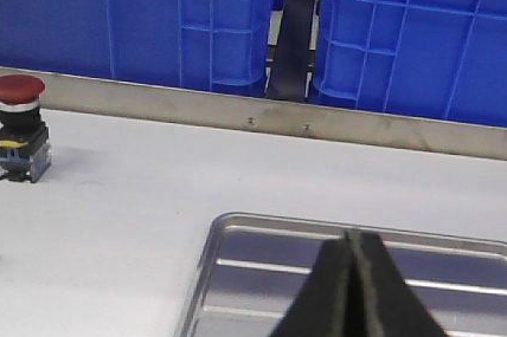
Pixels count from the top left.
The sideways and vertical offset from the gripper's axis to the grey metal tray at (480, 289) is 9.3cm to the right and 18.4cm down.
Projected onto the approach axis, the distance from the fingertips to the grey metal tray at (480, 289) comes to 24.7cm.
